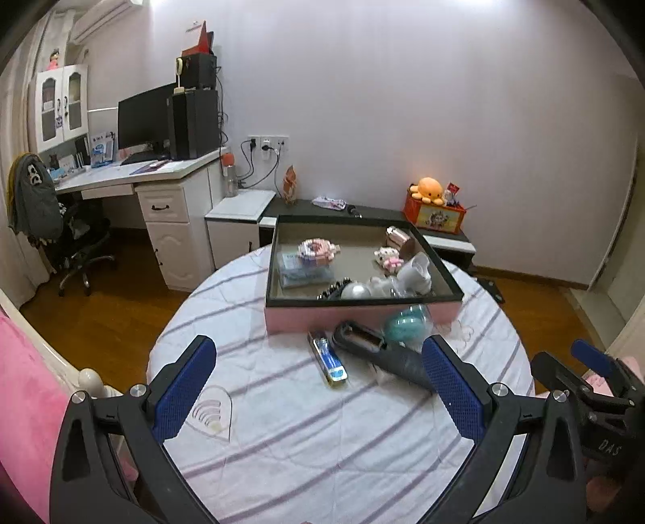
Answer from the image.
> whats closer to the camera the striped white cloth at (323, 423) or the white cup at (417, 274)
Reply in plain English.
Measured from the camera, the closer of the striped white cloth at (323, 423) and the white cup at (417, 274) is the striped white cloth.
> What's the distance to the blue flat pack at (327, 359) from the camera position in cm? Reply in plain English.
Looking through the camera, the blue flat pack at (327, 359) is about 28.0 cm away.
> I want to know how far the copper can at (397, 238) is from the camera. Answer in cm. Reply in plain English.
Along the camera's viewing axis, the copper can at (397, 238) is 46.9 cm out.
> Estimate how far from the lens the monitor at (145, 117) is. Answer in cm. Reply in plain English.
Seen from the camera, the monitor at (145, 117) lies at a depth of 105.6 cm.
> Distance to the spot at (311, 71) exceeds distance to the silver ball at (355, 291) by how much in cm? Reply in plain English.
The offset in depth of the spot at (311, 71) relative to the silver ball at (355, 291) is 71.9 cm.
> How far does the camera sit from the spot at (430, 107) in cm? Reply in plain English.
The range from the camera to the spot at (430, 107) is 109.1 cm.
